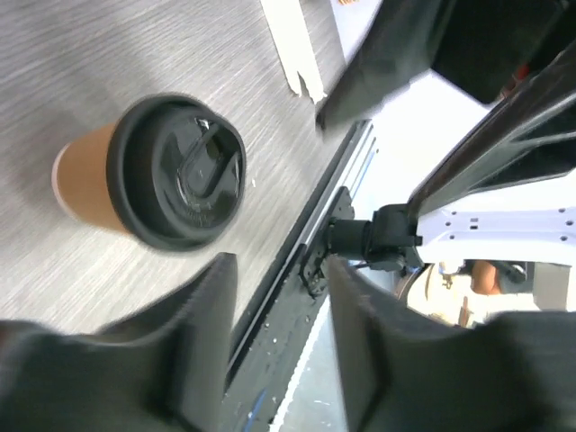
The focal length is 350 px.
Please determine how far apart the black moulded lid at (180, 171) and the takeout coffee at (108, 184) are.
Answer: approx. 3.4 cm
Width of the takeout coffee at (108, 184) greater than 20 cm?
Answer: no
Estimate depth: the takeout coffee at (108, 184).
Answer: approx. 16.5 cm
